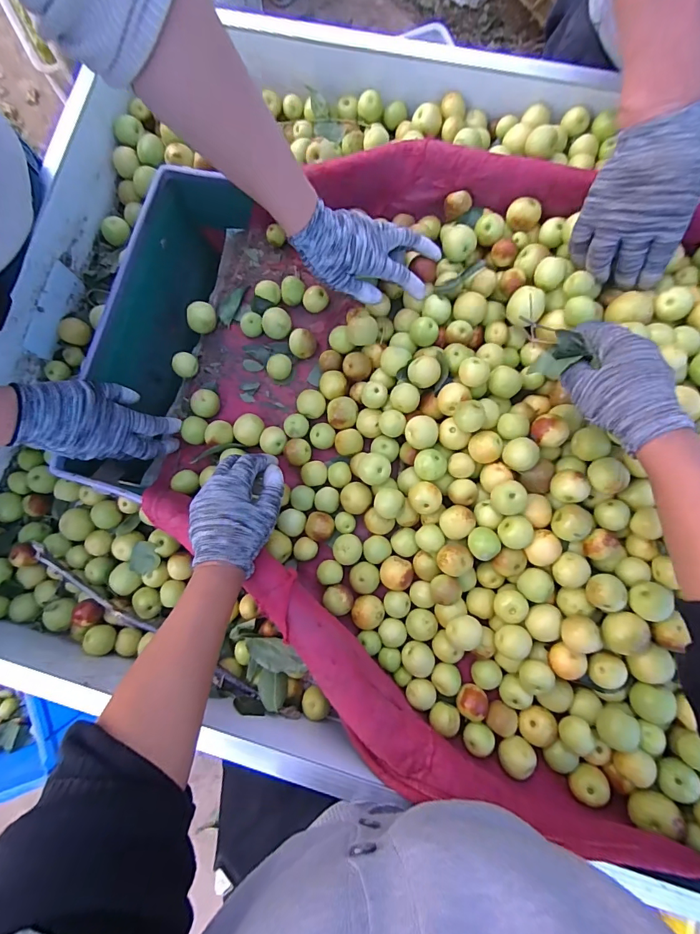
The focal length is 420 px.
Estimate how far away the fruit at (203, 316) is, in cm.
54.1
